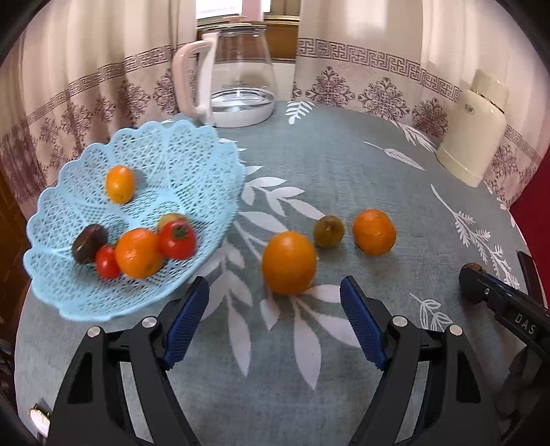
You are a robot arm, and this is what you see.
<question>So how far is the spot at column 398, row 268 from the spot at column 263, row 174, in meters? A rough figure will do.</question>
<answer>0.17 m</answer>
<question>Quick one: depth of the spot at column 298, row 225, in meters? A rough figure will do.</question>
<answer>0.19 m</answer>
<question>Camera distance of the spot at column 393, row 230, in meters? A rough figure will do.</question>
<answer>0.15 m</answer>
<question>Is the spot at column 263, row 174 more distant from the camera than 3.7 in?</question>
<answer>Yep</answer>
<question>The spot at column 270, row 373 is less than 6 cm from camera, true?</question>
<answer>Nope</answer>
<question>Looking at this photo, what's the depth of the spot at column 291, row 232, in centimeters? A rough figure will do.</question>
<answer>14 cm</answer>
